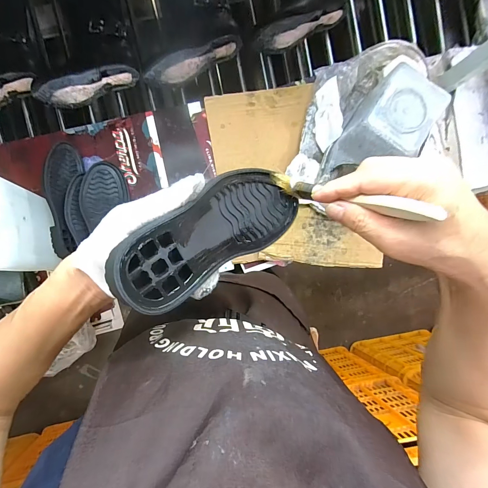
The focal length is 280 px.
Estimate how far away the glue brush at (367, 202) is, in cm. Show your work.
Opposite edges: (275, 184), (446, 217)
Physical size across the view ~ 14.7 cm
Apparent size = sqrt((446 - 275)**2 + (217 - 184)**2) = 174 px
Depth = focal length * physical size / apparent size = 280 * 14.7 / 174 = 23.7 cm
